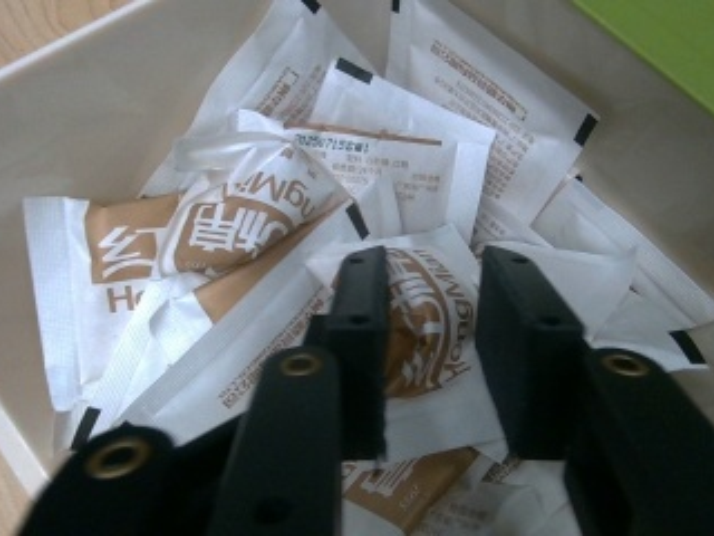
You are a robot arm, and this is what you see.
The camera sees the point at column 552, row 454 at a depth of 7.4 centimetres.
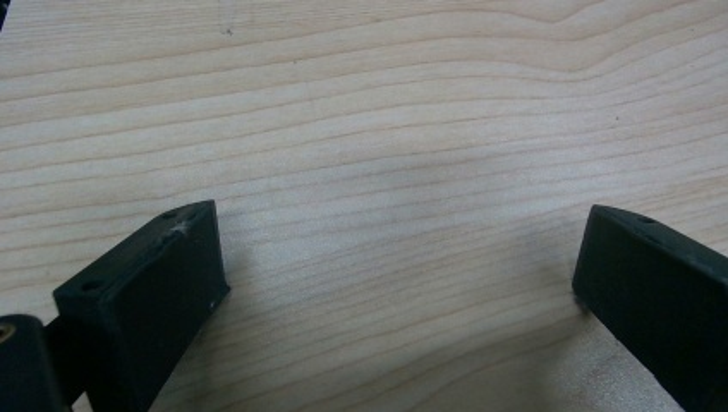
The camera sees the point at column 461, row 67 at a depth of 13.2 centimetres.
